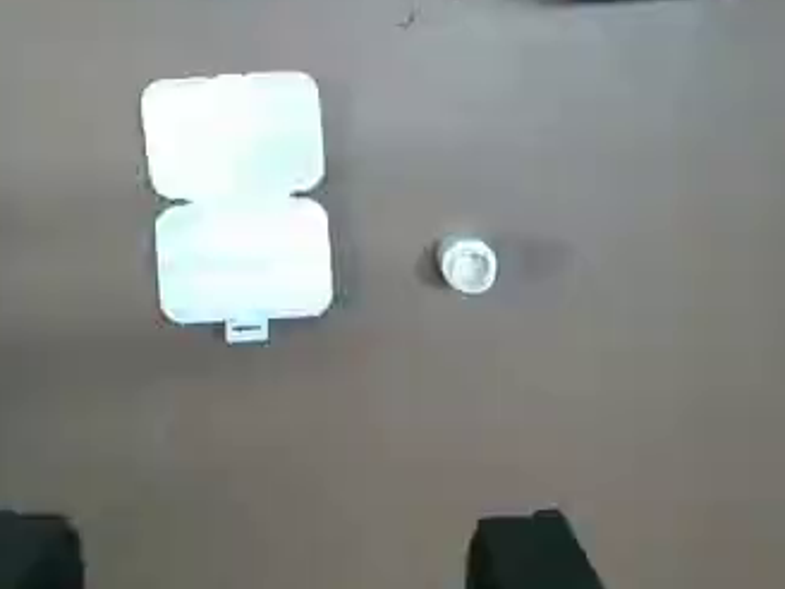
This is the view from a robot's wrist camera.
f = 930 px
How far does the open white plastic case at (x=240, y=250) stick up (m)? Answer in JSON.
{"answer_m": 0.024}
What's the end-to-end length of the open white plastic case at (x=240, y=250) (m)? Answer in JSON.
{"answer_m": 0.165}
